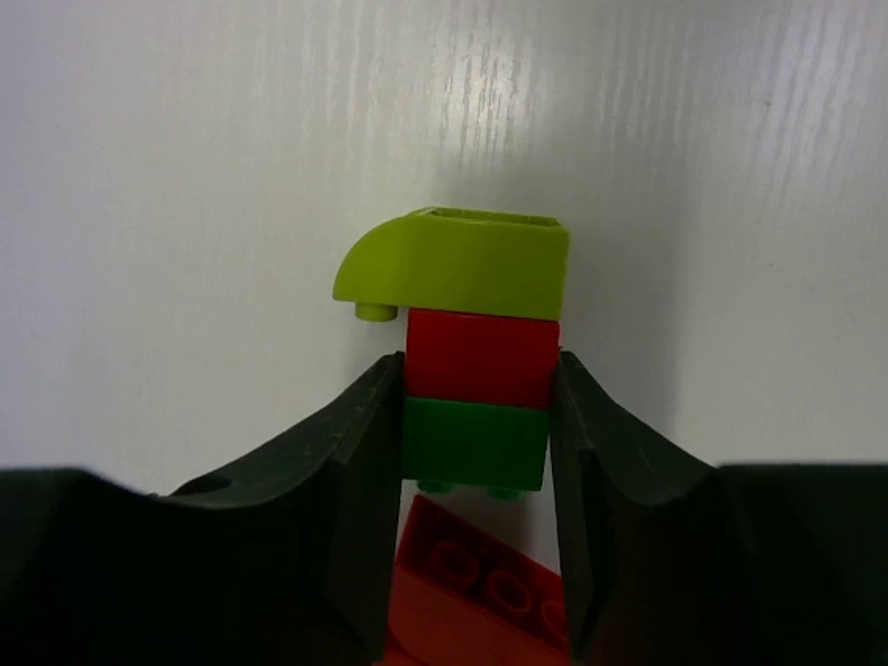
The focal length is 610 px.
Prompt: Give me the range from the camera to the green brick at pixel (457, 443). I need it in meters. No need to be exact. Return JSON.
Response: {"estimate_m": 0.13}

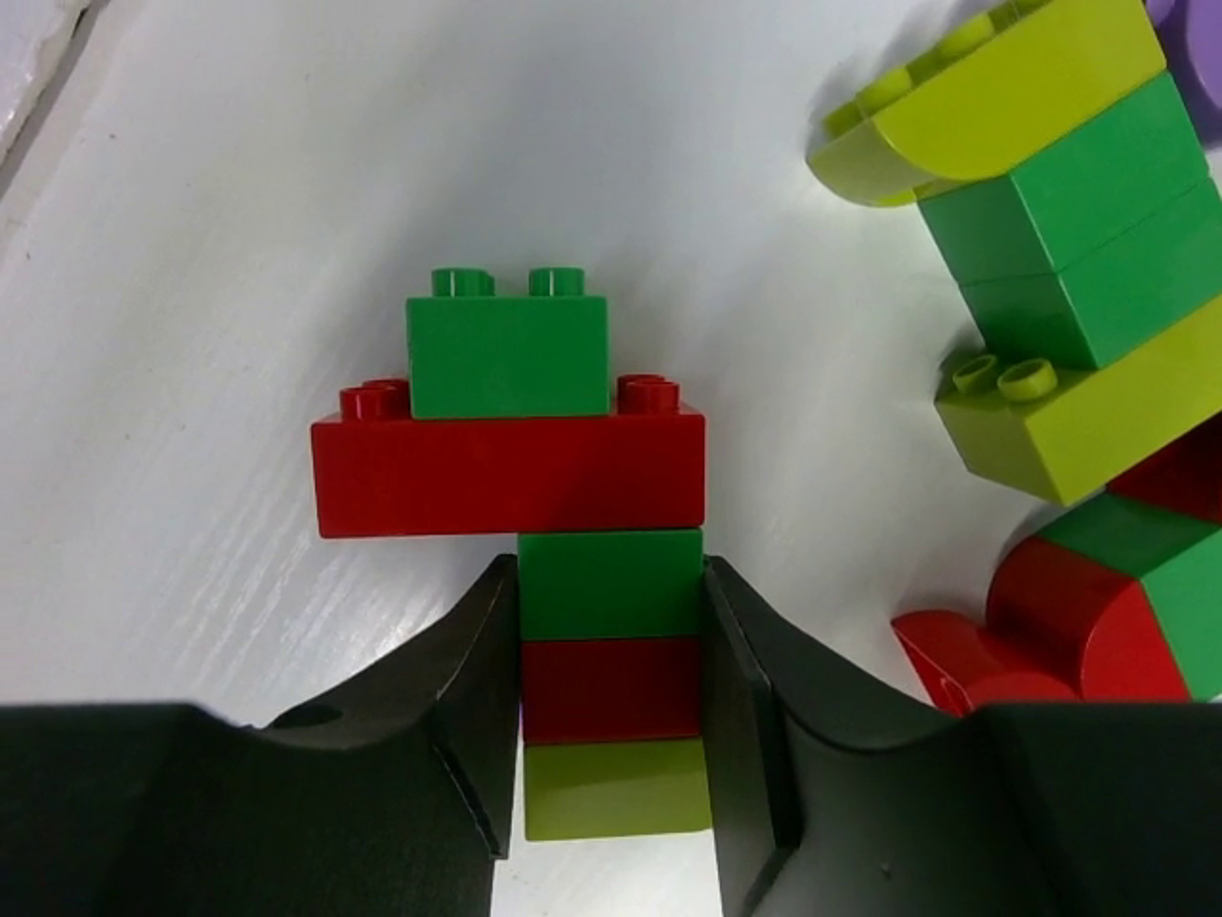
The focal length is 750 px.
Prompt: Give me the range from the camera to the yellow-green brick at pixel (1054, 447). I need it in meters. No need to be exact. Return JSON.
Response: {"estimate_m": 0.13}

